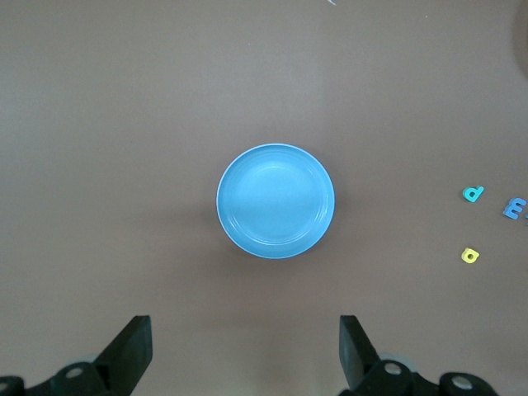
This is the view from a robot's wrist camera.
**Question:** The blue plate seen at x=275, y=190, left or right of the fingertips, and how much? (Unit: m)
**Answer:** right 0.026

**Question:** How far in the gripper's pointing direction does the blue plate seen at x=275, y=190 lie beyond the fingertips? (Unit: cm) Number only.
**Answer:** 39.2

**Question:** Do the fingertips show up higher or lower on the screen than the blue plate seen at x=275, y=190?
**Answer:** lower

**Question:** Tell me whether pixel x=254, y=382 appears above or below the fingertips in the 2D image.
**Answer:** below

